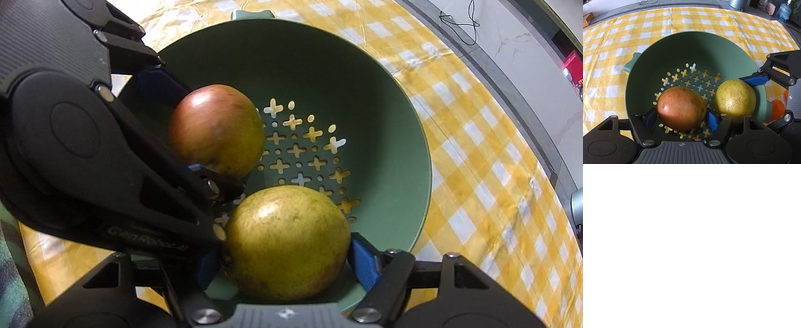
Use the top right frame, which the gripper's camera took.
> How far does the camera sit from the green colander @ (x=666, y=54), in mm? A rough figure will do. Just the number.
189
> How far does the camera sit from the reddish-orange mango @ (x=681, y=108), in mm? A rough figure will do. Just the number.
122
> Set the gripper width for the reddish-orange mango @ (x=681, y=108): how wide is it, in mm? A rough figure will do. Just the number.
63
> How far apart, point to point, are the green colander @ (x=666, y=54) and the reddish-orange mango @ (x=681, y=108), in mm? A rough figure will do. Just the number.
104
